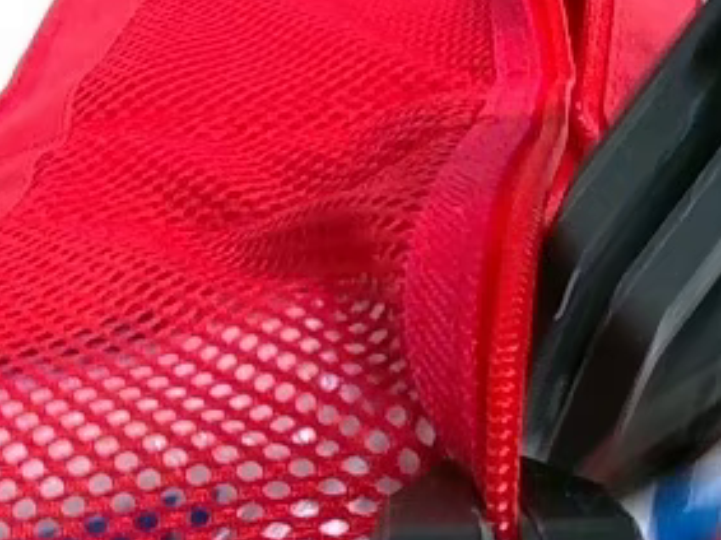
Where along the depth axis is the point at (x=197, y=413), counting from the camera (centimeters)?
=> 13.2 cm
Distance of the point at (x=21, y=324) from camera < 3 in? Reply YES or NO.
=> NO
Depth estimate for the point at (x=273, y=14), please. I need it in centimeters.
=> 25.8 cm
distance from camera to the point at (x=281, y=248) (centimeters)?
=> 16.4 cm
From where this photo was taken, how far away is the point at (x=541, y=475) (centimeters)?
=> 8.1 cm
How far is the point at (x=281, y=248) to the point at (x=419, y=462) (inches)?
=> 2.4 in
